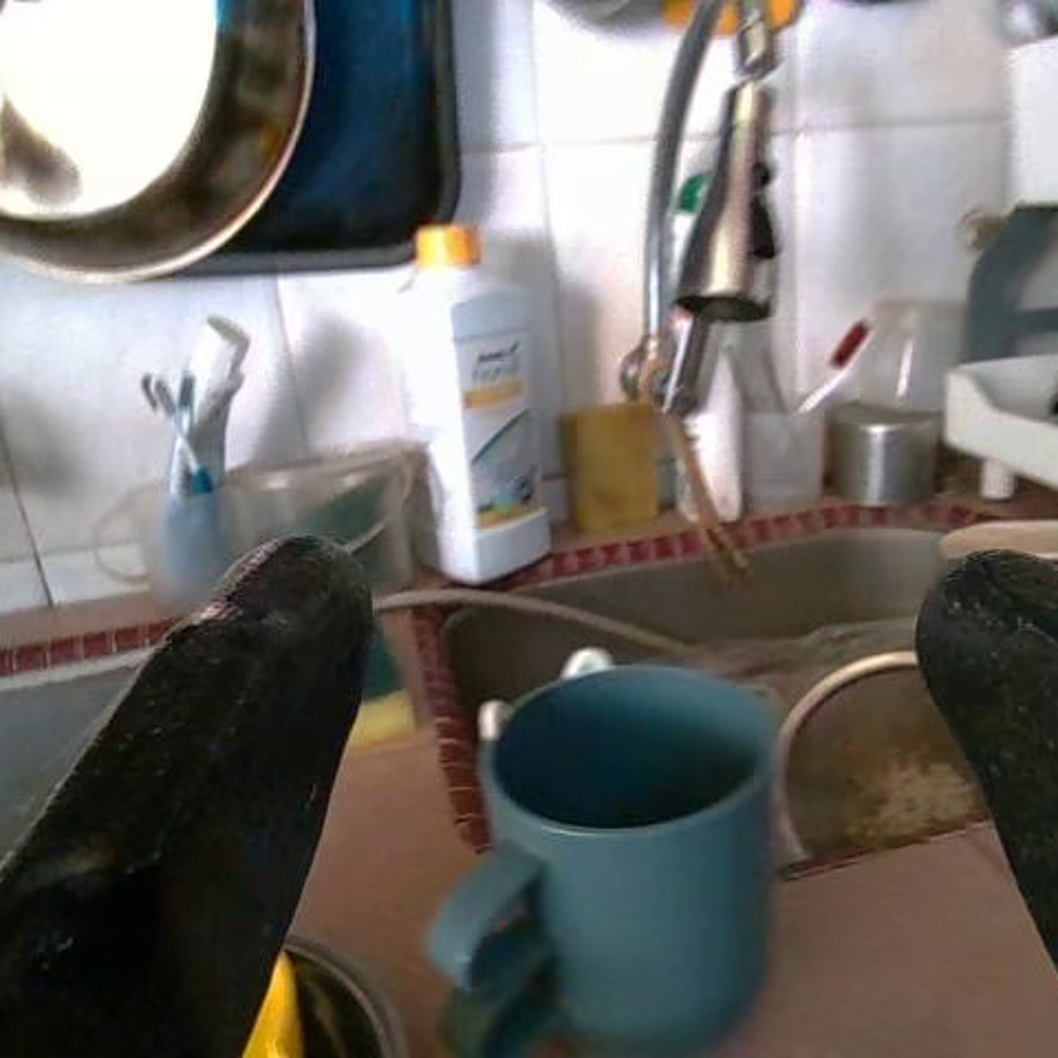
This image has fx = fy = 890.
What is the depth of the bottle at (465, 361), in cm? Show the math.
Physical size ≈ 22.2 cm
Opposite edges: (452, 225), (487, 581)
Size in pixels = sqrt((487 - 452)^2 + (581 - 225)^2) = 358 px
Distance from the camera = focal length * physical size / size in pixels = 890 * 22.2 / 358 = 55.2 cm
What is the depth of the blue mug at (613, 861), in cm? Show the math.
Physical size ≈ 7.9 cm
Opposite edges: (480, 860), (771, 864)
Size in pixels = sqrt((771 - 480)^2 + (864 - 860)^2) = 291 px
Distance from the camera = focal length * physical size / size in pixels = 890 * 7.9 / 291 = 24.2 cm
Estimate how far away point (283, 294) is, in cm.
59.0
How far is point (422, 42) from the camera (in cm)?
52.7
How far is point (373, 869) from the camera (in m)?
0.335
